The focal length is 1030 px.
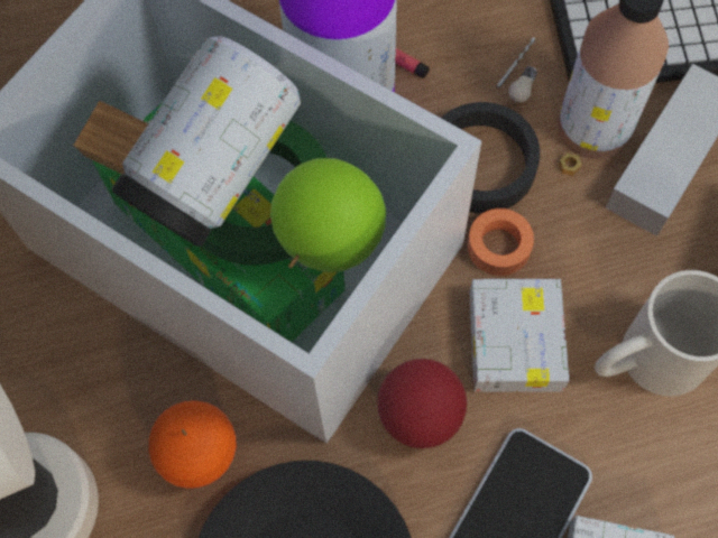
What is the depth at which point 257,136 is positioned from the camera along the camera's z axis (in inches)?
26.72

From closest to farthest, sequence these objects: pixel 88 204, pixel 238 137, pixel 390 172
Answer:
pixel 238 137 < pixel 390 172 < pixel 88 204

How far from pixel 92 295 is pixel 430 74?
0.350 m

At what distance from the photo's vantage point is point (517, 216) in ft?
2.761

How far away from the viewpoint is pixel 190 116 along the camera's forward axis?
0.665 meters

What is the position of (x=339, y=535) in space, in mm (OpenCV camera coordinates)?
(-14, 196, 759)

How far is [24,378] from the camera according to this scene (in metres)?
0.815

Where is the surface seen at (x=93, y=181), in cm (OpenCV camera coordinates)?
(-22.3, -7.4, 87.1)

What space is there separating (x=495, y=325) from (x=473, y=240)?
79 millimetres

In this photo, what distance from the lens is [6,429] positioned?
0.612m

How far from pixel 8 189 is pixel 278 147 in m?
0.198

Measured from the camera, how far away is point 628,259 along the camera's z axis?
0.846 m

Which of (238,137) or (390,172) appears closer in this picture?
(238,137)

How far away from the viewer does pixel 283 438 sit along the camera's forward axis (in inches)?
31.19

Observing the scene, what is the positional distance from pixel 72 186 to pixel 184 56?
0.140 meters

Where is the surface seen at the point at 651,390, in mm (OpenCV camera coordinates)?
(227, 95, 798)

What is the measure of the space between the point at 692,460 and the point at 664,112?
0.287m

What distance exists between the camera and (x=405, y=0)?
0.952 metres

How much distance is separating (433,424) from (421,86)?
326mm

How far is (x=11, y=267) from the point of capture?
2.798 feet

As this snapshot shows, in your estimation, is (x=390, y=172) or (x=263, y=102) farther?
(x=390, y=172)

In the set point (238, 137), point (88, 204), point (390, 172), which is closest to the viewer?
point (238, 137)
